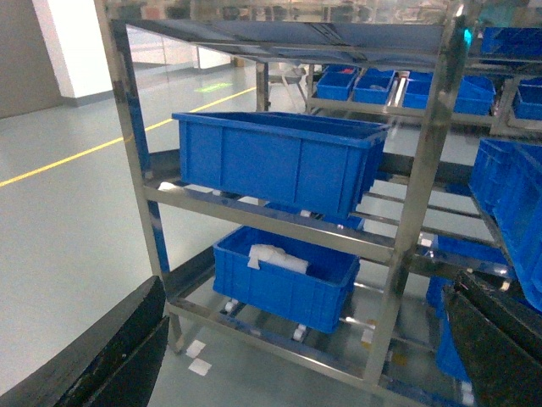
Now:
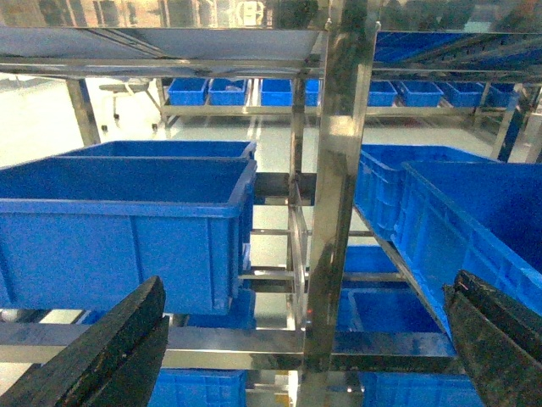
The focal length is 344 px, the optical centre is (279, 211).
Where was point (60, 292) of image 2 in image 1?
[247, 183]
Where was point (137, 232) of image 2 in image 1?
[302, 150]
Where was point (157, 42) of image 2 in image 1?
[341, 33]
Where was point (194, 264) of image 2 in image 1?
[332, 177]
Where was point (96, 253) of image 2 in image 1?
[274, 161]
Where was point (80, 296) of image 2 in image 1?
[257, 188]
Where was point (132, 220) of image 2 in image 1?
[301, 141]
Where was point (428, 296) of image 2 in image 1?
[507, 243]
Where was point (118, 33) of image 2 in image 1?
[324, 26]
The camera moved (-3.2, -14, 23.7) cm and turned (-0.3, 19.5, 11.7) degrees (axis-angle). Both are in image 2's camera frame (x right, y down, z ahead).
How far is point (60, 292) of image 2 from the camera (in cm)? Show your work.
Match in image 1: (247, 183)
Lens distortion: small
Corrected for the turn = (247, 183) rotated by (0.3, -19.5, -11.7) degrees = (115, 199)
Disparity in y = 199 - 292 = -93 px
Pixels from centre = 199 - 211 = -12 px
Depth = (focal length * move down - pixels from centre * move ahead) / disparity = (344 * (-14) - (-12) * 23.7) / (-93) = (-4816 - (-284.4)) / (-93) = -4531.6 / (-93) = 48.7 cm
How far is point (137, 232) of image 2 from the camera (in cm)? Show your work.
Match in image 1: (302, 150)
Lens distortion: small
Corrected for the turn = (302, 150) rotated by (0.3, -19.5, -11.7) degrees = (169, 154)
Disparity in y = 154 - 232 = -78 px
Pixels from centre = 154 - 211 = -57 px
Depth = (focal length * move down - pixels from centre * move ahead) / disparity = (344 * (-14) - (-57) * 23.7) / (-78) = (-4816 - (-1350.9)) / (-78) = -3465.1 / (-78) = 44.4 cm
